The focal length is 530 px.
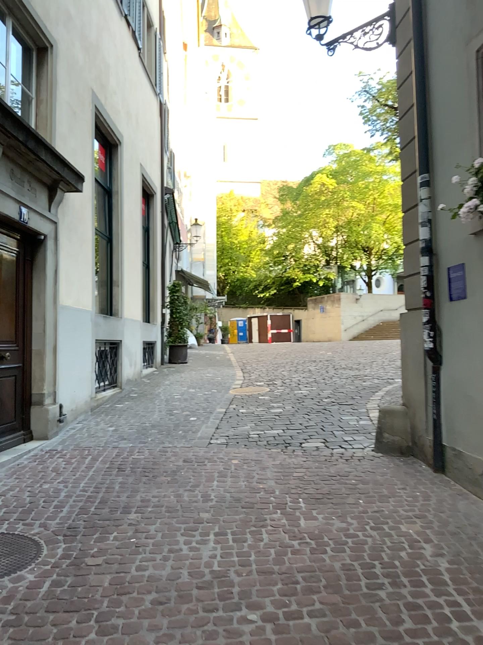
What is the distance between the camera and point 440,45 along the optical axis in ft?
14.1

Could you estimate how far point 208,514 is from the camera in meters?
3.76

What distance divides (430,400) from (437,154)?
6.97 ft

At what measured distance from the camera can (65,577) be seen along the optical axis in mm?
2936

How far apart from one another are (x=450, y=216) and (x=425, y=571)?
2.77 m

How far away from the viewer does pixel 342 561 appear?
9.88 ft

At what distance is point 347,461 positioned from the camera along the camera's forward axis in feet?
16.4

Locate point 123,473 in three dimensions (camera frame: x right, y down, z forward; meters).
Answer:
(-1.03, 1.38, 4.68)

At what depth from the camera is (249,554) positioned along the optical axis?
3.13 metres

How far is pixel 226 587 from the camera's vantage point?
2.78 meters

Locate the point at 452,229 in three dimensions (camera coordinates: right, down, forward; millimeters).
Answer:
(1734, -703, 4367)

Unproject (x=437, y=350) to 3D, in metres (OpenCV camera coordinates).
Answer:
(1.72, 0.30, 4.68)

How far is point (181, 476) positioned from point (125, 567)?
1.59 metres

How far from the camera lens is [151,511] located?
3.84 metres

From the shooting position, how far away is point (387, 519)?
11.8ft

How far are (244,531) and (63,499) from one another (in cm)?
154
